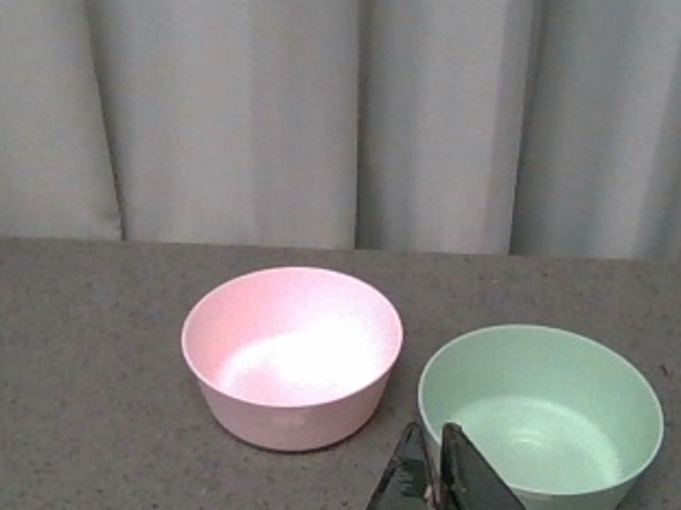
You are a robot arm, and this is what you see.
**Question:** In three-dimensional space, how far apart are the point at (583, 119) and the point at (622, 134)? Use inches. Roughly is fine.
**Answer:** Approx. 1 in.

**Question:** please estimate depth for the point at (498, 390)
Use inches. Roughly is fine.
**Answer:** Approx. 19 in.

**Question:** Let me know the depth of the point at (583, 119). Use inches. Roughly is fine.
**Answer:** Approx. 24 in.

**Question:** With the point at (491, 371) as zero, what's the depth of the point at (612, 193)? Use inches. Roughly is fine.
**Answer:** Approx. 6 in.

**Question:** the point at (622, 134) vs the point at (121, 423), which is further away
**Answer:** The point at (622, 134).

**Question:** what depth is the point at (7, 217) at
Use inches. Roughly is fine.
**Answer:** Approx. 25 in.

